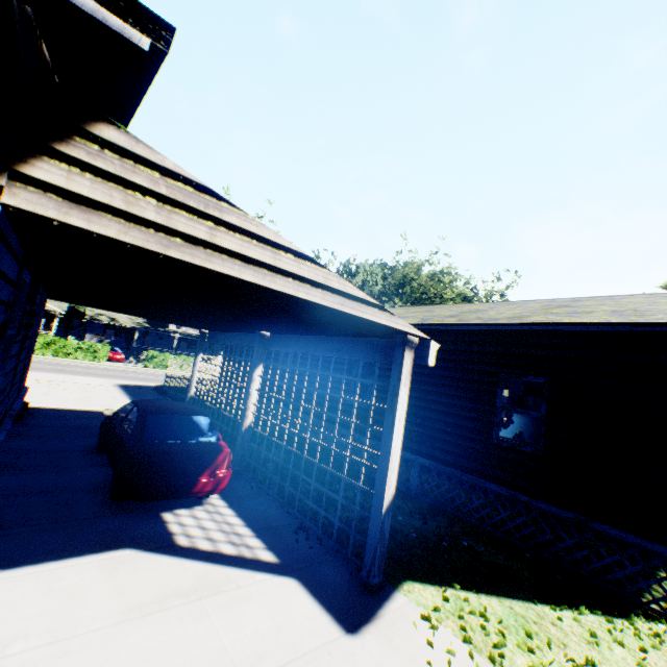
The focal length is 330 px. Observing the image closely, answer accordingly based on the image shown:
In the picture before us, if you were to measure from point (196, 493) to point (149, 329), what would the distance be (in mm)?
45931

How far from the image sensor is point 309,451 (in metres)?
11.8

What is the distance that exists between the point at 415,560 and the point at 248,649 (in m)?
3.32

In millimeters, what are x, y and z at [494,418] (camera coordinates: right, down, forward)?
(3738, 1972, 7742)

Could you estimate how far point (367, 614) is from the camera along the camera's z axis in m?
4.26

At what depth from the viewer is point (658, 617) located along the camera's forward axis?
16.8ft

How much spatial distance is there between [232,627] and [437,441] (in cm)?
633

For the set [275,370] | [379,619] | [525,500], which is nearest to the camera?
[379,619]

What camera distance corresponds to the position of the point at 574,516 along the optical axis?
6203mm

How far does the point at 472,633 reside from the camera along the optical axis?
424 centimetres

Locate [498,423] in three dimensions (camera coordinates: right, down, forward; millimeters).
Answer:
(3808, 2078, 7688)

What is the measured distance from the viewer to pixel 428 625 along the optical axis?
13.9 feet

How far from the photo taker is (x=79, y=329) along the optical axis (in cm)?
6178

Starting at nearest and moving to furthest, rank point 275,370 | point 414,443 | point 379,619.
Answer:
point 379,619
point 414,443
point 275,370

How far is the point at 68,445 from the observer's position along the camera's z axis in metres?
8.54

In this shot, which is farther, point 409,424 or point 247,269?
point 409,424

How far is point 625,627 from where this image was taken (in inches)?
191

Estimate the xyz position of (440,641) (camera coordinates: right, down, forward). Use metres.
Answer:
(1.28, 3.70, 4.00)

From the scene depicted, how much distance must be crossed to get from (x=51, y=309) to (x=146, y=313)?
127 ft

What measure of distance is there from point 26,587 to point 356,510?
4174mm

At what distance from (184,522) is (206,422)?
78.3 inches

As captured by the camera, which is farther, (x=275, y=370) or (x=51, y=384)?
(x=51, y=384)
